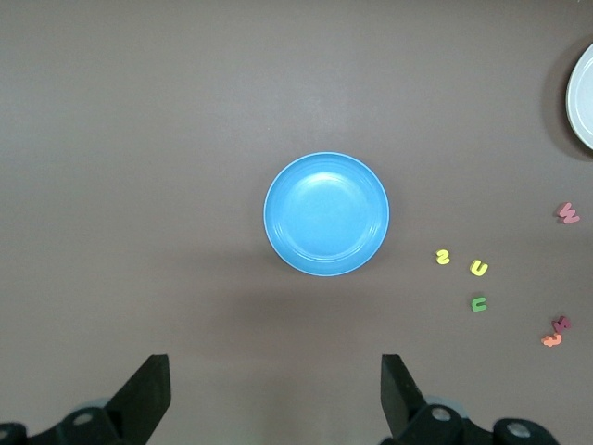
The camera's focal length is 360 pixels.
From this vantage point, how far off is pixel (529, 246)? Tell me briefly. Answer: Somewhere near 60 centimetres.
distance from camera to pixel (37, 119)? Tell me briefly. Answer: 57 centimetres from the camera.
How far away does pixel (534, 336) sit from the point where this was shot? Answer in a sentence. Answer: It's about 62 centimetres away.
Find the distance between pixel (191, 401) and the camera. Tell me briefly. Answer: Somewhere near 64 centimetres.
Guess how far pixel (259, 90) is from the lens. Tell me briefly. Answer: Depth: 56 centimetres.
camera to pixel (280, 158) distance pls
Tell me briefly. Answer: 58 centimetres.
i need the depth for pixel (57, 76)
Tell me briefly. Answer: About 56 centimetres from the camera.
